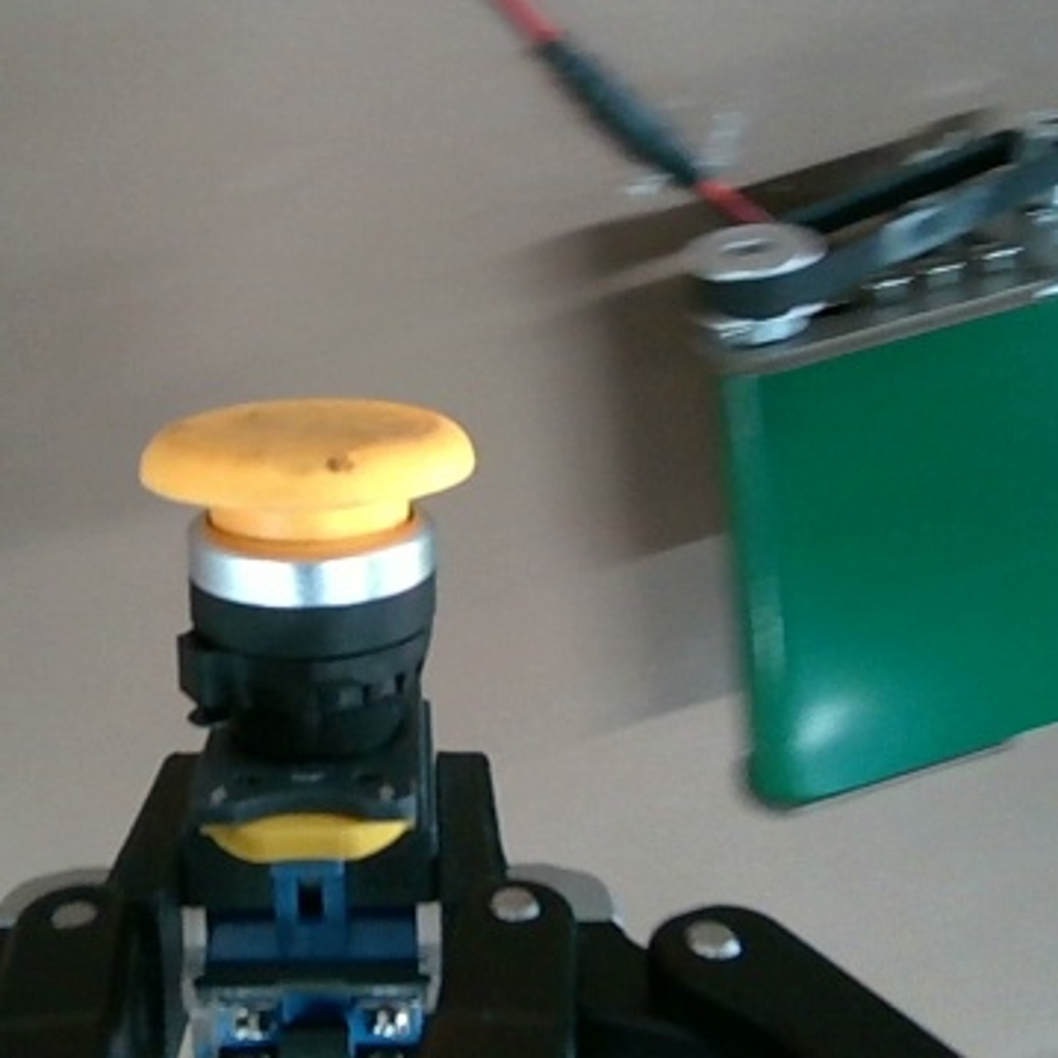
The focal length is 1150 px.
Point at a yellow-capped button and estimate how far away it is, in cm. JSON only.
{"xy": [287, 470], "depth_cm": 12.6}
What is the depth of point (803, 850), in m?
0.459
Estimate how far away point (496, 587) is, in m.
0.369
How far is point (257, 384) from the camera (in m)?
0.322
